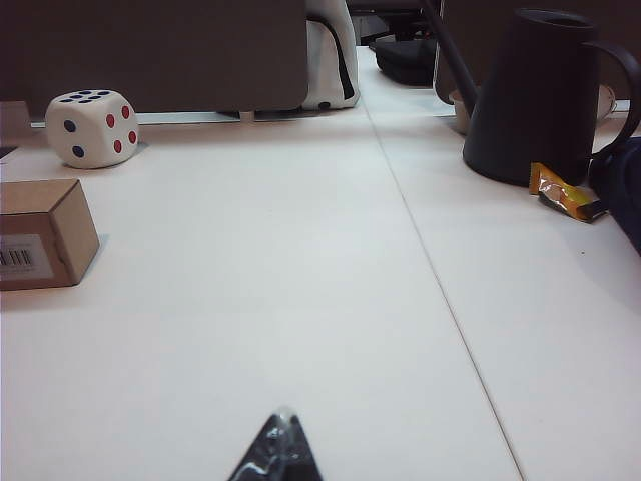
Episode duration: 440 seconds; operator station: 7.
Determine whether the white die at (93, 126) is positioned at a distance of less than 100 cm from the camera. True or false?
true
Compute the depth of the snack wrapper at (563, 193) in camera coordinates. Report lengths in centimetres.
approx. 47 cm
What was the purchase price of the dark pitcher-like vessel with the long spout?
The price of the vessel cannot be determined from the photograph.
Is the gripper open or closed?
It cannot be stated with certainty, as only a single dark, pointed tip is visible at the bottom edge.
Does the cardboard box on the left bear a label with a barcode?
Yes, it does.
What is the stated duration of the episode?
440 seconds.
Camera distance of the black kettle at (536, 95), in centimetres?
approx. 48 cm
